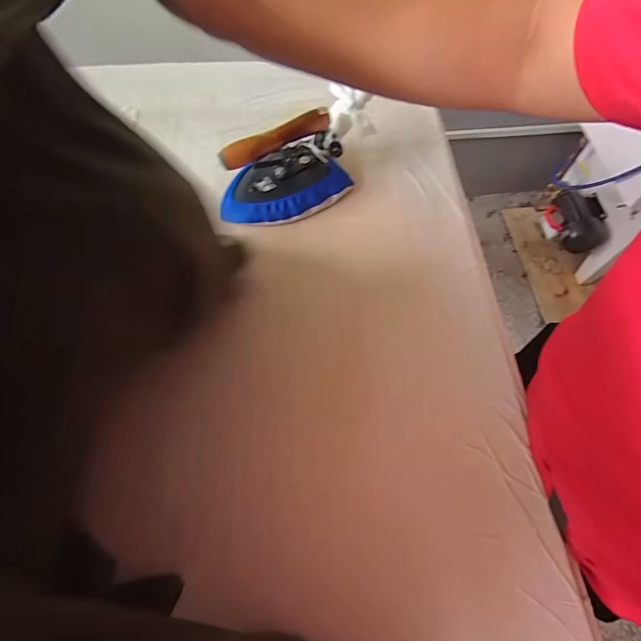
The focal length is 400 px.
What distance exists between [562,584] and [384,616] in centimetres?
18.8

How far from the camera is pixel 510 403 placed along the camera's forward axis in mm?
496

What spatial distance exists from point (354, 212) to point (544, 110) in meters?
0.36

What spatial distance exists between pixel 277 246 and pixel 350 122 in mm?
222

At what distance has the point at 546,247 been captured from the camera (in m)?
1.64

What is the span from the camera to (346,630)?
0.43 meters

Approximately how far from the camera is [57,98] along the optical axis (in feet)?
1.03

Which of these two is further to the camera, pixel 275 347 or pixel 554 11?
pixel 275 347

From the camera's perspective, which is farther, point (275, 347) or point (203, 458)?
point (275, 347)

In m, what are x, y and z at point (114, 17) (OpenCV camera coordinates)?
(-0.350, -0.520, 0.687)

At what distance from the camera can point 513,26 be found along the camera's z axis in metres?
0.27

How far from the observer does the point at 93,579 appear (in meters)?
0.41

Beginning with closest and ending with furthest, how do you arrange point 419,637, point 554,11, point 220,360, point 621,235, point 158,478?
point 554,11
point 419,637
point 158,478
point 220,360
point 621,235

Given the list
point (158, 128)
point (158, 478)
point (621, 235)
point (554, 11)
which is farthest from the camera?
point (621, 235)

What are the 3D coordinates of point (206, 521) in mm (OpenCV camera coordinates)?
(-128, 226, 477)

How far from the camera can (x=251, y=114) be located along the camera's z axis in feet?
2.38

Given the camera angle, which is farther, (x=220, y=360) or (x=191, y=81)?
(x=191, y=81)

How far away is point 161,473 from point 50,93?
39.3 cm

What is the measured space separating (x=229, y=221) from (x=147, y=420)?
29.7 centimetres

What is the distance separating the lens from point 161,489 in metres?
0.48

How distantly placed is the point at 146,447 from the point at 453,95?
0.49 m

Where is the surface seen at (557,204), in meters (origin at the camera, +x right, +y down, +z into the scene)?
(0.870, -0.427, 1.411)

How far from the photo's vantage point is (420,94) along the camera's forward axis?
1.045 ft
